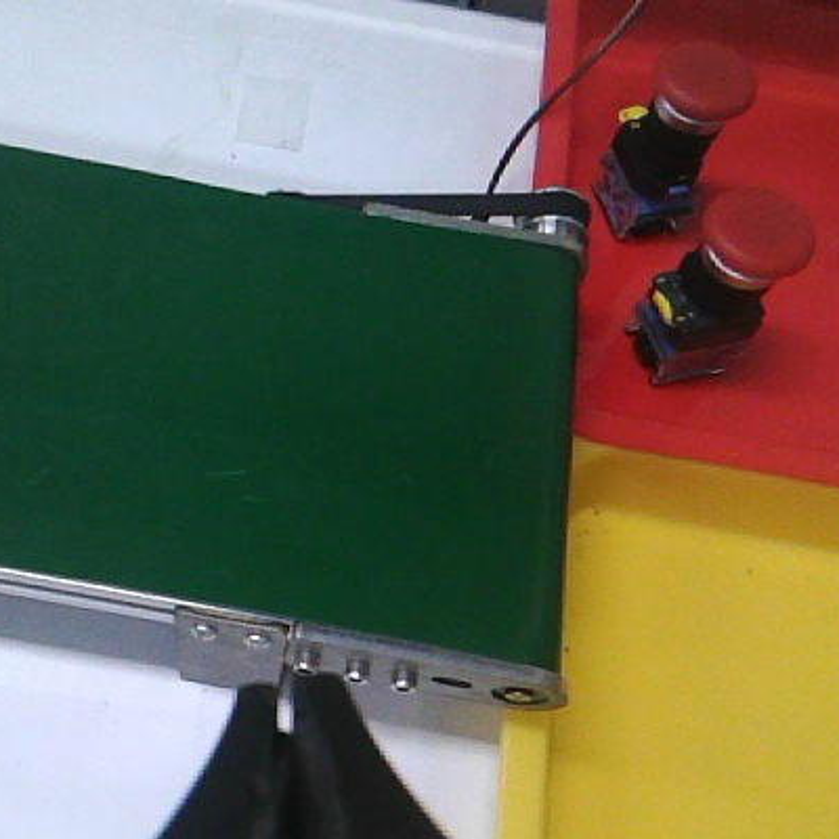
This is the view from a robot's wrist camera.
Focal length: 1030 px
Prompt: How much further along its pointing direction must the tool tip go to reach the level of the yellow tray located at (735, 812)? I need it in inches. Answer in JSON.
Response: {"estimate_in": 7.4}

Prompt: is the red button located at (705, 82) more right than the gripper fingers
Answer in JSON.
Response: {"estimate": true}

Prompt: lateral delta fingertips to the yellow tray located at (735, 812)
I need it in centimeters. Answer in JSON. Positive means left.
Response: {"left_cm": -14.5}

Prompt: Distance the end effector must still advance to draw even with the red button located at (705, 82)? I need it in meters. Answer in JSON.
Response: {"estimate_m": 0.316}

